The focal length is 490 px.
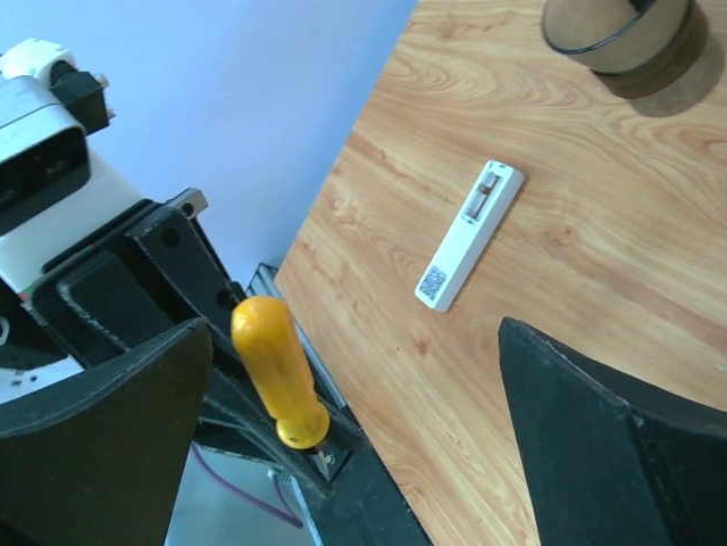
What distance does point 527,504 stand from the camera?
11.1cm

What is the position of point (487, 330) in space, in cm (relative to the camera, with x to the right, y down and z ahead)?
(11.0, 5.1, 43.4)

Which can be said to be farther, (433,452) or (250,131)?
(250,131)

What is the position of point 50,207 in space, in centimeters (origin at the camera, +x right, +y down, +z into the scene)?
(-11.3, -2.4, 17.2)

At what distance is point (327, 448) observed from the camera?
0.595 ft

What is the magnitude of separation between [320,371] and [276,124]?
368mm

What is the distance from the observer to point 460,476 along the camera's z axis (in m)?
0.414

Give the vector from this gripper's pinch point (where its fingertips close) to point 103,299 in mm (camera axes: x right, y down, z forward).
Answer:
(-82, -8, 20)

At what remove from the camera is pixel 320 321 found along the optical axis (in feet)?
2.116

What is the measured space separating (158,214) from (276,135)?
0.576 meters

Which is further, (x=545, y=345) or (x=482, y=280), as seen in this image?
(x=482, y=280)

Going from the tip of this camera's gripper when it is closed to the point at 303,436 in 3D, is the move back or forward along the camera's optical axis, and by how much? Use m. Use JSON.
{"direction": "forward", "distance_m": 0.021}

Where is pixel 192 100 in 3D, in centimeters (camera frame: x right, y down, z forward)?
(-23.4, -23.6, 65.9)

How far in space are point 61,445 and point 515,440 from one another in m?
0.095

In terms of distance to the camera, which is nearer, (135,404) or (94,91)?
(135,404)

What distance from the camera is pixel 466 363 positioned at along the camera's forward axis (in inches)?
17.39

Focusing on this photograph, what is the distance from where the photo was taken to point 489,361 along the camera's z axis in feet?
1.391

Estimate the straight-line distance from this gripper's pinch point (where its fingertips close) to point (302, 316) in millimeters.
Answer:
543

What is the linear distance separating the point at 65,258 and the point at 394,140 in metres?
0.503

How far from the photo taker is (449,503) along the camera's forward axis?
416 mm

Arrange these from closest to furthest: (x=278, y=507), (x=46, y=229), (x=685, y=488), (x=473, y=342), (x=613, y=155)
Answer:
1. (x=685, y=488)
2. (x=46, y=229)
3. (x=613, y=155)
4. (x=473, y=342)
5. (x=278, y=507)

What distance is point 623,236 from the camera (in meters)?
0.363

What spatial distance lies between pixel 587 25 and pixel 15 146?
1.036ft

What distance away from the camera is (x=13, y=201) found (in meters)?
0.159

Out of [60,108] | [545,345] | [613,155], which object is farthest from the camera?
[613,155]

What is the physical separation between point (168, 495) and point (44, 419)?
4.1 cm

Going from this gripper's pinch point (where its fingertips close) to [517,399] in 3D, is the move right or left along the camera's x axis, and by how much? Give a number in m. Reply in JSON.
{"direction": "right", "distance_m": 0.045}
